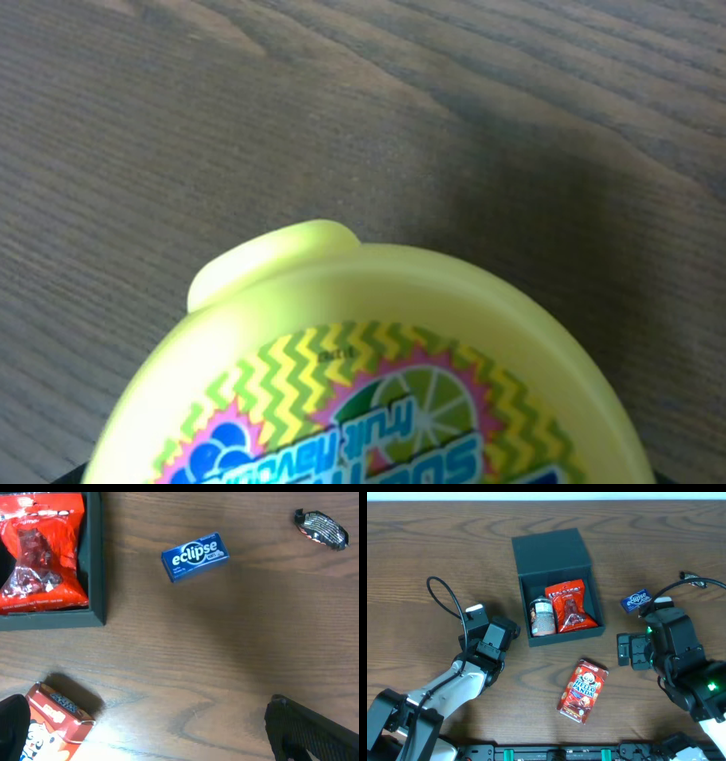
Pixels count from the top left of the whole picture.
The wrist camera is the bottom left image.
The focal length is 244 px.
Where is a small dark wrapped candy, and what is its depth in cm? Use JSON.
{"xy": [321, 528], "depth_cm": 31.5}
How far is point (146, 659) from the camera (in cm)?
29.5
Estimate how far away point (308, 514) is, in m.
0.310
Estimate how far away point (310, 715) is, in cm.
7.6
